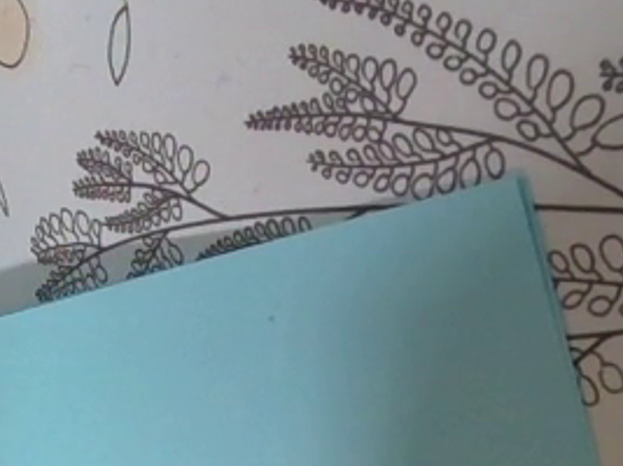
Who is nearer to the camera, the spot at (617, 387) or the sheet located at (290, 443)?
The spot at (617, 387) is in front.
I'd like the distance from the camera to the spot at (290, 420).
Approximately 0.089 m.
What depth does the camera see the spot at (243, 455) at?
0.094 m, roughly.
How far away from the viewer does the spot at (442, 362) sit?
Approximately 0.078 m.
